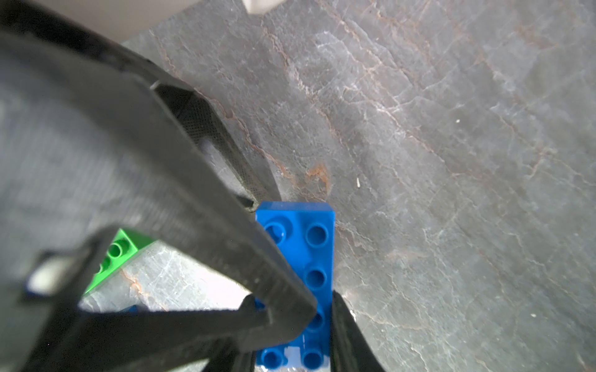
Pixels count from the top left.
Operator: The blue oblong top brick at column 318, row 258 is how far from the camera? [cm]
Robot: 8.2
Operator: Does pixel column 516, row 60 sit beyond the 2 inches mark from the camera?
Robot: Yes
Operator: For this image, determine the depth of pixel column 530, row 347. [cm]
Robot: 14.7
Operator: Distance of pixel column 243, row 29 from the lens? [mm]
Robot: 130
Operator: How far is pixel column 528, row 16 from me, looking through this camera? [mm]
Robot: 126
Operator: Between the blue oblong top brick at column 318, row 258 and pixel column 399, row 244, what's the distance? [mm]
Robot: 86
